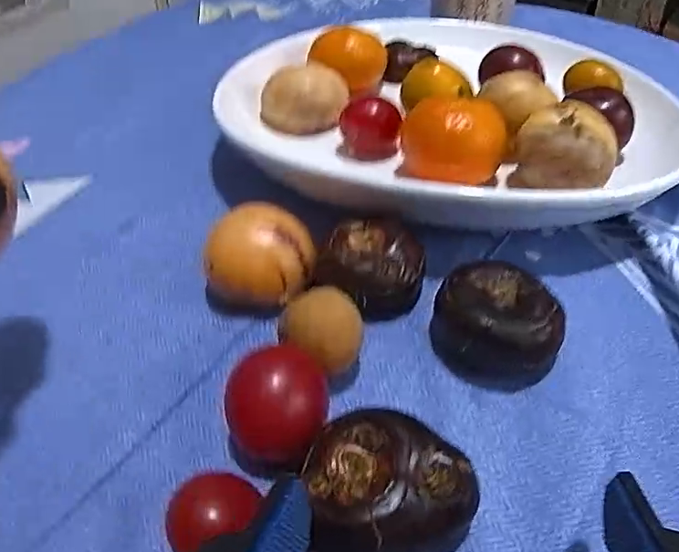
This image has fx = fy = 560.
Taking depth into account, the point at (545,473) and the point at (19,119) are 46 cm apart.
Measured point to point, the point at (340,180) and the point at (293,70) are 12 cm apart.
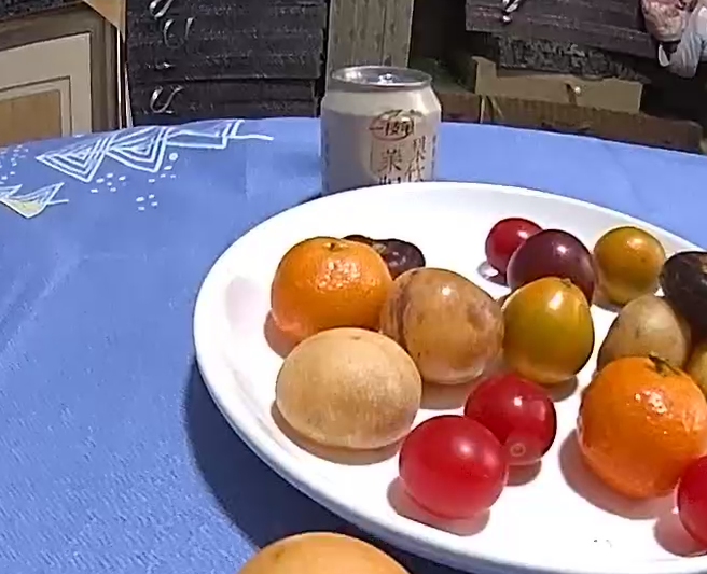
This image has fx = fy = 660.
Taking depth into account, the point at (508,1) and the point at (370,231) are 107 cm apart.
Measured point to point, the point at (174,456) and the point at (59,208) are 26 cm apart.
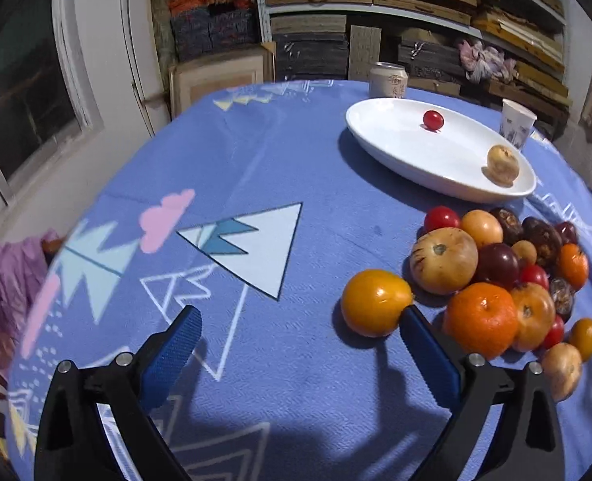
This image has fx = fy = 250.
Taking depth into account, the point at (217,425) and the point at (216,157) are 28 cm apart.
Measured point to point, the point at (399,378) and the point at (377,439) are 4 cm apart.
